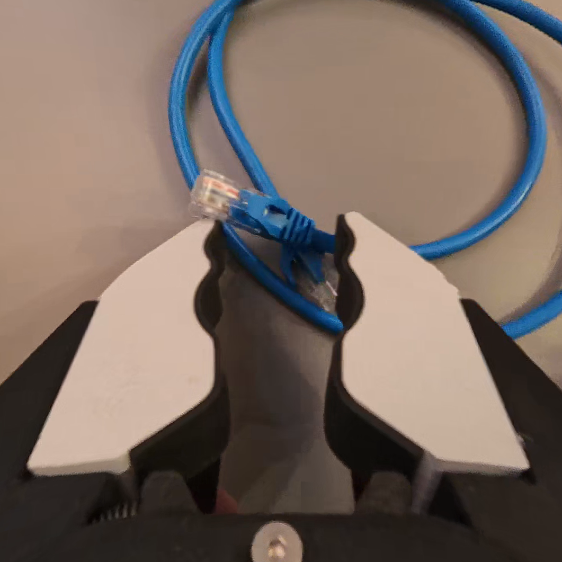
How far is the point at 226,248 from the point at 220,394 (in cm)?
8.5

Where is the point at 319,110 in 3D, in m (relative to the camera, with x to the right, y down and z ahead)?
(0.015, -0.067, 0.161)

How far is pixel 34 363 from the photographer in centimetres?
7.8

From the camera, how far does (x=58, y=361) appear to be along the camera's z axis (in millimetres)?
78

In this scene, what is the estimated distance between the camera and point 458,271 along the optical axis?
15.7 centimetres

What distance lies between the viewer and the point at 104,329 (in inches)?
3.34

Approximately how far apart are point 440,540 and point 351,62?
0.163 meters

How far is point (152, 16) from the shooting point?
16.2cm

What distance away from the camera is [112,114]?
0.512ft

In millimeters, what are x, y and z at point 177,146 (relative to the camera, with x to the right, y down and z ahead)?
(-37, -48, 149)

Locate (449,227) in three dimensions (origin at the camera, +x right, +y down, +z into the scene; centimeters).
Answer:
(6.3, -2.1, 15.9)

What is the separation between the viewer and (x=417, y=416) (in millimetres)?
70

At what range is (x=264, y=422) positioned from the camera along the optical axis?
0.146 m

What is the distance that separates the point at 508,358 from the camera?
0.260ft

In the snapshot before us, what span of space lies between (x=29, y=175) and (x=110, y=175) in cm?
2.8
